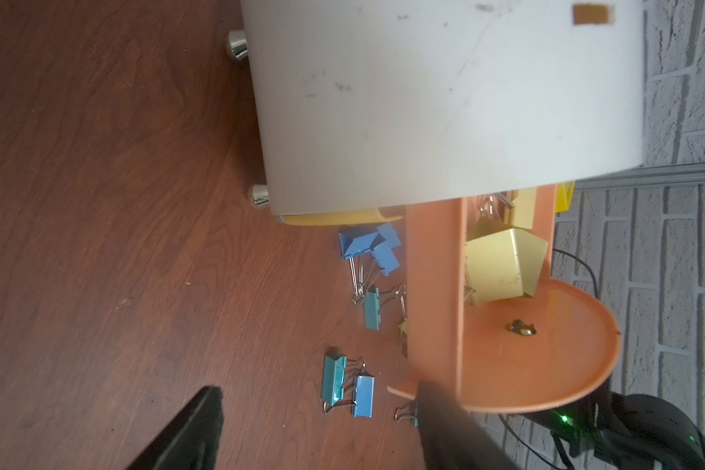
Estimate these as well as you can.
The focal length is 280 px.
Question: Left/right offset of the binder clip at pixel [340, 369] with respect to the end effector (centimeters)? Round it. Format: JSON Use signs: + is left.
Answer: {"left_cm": -2}

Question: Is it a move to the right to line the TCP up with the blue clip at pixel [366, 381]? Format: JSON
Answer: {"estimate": true}

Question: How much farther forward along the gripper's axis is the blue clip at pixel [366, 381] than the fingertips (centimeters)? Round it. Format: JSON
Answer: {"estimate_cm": 20}

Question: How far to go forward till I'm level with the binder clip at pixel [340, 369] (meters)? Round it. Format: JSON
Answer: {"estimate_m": 0.18}

